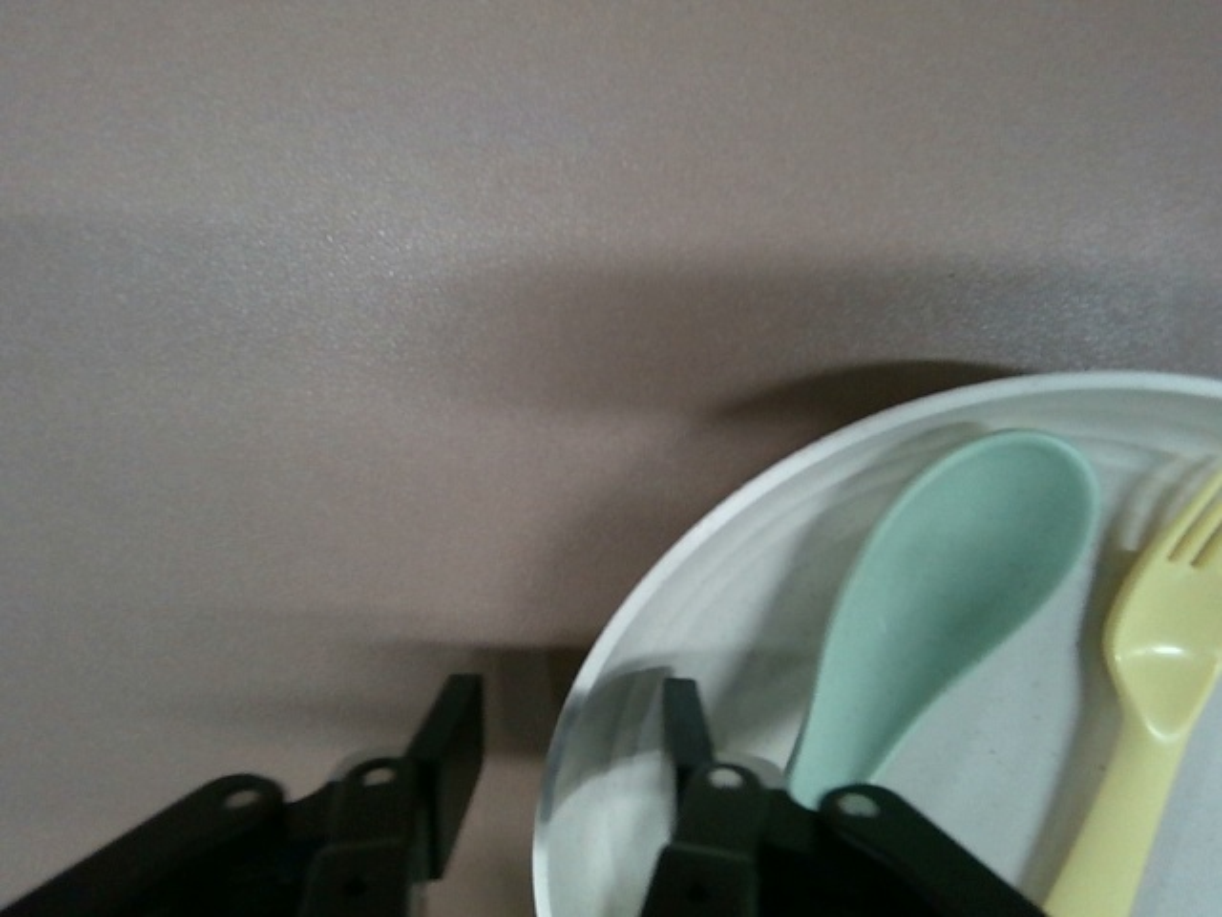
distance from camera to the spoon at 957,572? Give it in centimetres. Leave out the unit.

14.2

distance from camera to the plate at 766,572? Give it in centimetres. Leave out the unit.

15.5

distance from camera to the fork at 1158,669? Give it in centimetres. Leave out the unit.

14.9

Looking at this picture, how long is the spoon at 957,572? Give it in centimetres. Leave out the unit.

6.9

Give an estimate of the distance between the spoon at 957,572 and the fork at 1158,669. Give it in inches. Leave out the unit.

2.0

